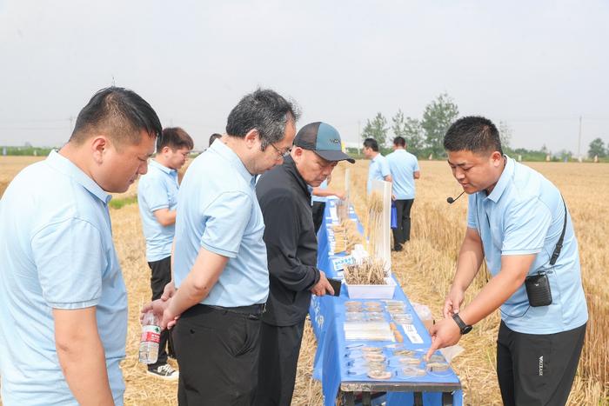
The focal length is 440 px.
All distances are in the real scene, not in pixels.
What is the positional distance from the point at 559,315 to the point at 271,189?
66.6 inches

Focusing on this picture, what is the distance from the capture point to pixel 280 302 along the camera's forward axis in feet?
8.73

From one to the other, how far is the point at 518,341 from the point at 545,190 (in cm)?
82

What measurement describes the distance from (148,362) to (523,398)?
1968 mm

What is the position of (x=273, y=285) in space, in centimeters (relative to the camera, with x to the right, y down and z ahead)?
(-19, 50, 266)

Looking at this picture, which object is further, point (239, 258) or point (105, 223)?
point (239, 258)

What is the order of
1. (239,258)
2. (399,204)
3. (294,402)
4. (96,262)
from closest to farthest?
(96,262) → (239,258) → (294,402) → (399,204)

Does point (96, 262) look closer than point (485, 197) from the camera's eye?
Yes

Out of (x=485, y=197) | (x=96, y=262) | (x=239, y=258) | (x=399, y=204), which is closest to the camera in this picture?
(x=96, y=262)

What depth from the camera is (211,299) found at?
205cm

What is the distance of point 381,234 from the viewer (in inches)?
148

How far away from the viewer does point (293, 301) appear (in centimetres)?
269

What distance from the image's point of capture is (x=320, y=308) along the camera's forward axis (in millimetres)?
4133

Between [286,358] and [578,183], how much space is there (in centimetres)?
2443

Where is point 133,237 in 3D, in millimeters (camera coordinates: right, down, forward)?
(-3889, 792, 10016)

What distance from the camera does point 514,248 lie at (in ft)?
7.11

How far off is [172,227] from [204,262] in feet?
6.46

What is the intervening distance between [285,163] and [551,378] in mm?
1889

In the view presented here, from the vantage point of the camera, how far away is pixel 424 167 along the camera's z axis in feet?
136

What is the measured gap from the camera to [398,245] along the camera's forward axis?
845 centimetres

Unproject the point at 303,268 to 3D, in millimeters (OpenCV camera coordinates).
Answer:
(-8, 389, 2625)

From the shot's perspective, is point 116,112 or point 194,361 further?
point 194,361

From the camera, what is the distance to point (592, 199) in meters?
15.1
